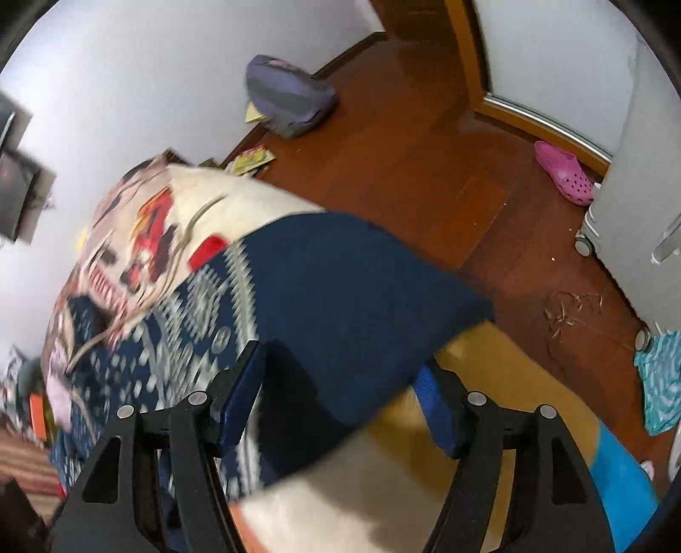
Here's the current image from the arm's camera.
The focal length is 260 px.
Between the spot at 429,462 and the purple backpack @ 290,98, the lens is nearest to the spot at 429,462.
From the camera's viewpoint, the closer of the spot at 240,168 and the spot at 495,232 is the spot at 495,232.
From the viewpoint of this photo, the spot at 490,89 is 53.5 cm away.
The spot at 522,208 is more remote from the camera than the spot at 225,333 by 40.3 cm.
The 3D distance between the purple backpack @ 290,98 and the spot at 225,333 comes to 114.9 cm.
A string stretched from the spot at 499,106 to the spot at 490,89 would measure 6.4 cm.
